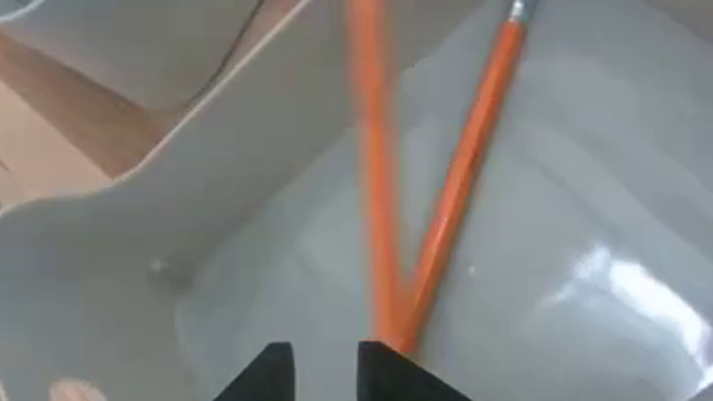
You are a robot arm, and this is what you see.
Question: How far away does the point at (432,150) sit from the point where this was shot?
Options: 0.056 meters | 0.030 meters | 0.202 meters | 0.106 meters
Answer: 0.202 meters

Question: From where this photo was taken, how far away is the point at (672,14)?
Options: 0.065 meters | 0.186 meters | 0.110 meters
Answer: 0.186 meters

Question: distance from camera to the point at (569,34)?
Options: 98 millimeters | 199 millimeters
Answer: 199 millimeters

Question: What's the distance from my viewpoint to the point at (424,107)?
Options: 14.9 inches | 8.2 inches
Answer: 8.2 inches

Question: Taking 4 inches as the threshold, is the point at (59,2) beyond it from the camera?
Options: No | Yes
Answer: Yes

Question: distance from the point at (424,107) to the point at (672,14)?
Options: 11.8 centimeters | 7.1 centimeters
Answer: 7.1 centimeters

